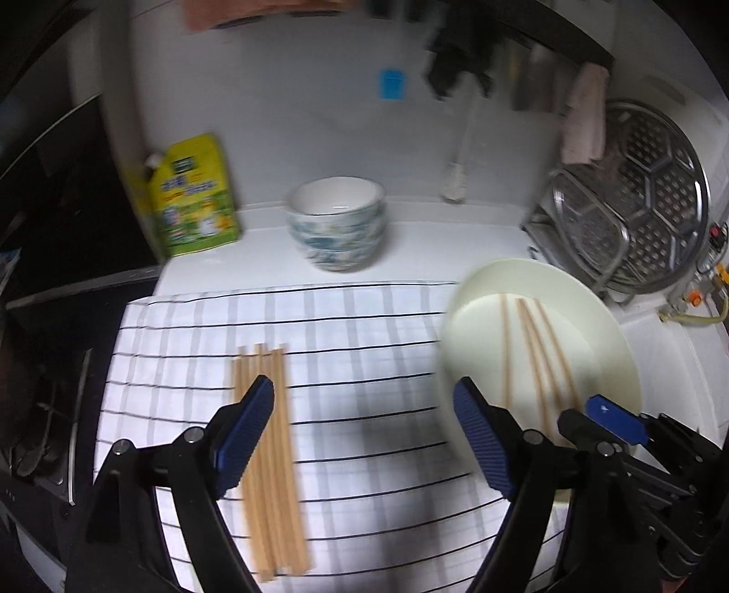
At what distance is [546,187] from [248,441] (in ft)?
1.854

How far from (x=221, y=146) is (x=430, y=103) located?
0.299m

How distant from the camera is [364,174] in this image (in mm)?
392

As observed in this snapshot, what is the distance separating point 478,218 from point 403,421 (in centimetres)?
39.2

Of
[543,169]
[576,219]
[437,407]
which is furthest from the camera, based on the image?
[543,169]

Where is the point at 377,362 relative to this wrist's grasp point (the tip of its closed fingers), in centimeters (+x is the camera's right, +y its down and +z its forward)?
(1.5, 2.6, 16.6)

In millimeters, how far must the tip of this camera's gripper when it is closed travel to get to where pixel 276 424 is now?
161

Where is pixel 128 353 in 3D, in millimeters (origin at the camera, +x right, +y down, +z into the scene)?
(-298, 61, 256)

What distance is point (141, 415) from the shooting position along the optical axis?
8.63 inches

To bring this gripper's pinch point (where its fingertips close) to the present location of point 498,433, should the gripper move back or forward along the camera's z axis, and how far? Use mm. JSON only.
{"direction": "back", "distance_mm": 55}

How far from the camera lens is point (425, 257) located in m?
0.410

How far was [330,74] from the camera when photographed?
0.262m

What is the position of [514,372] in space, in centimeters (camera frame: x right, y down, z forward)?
(16.7, 7.5, 27.3)

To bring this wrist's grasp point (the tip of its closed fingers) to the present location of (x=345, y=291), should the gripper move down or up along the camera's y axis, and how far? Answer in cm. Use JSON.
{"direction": "up", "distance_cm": 5.2}

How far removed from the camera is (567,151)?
292 mm

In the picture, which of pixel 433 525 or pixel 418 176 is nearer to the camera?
pixel 433 525

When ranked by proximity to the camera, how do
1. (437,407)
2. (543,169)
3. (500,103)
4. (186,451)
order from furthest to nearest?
1. (543,169)
2. (500,103)
3. (437,407)
4. (186,451)

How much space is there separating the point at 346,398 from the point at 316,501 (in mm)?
108

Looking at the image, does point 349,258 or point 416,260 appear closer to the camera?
point 349,258

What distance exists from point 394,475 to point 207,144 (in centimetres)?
45.9

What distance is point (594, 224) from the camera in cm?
32.2

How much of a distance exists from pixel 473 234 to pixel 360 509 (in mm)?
450

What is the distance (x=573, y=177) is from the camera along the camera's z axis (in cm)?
33.1

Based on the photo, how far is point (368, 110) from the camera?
0.312 meters

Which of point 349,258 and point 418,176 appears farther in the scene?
point 418,176

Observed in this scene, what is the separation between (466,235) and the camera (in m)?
0.457

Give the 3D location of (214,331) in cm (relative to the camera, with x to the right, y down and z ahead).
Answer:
(-17.6, 3.1, 29.5)
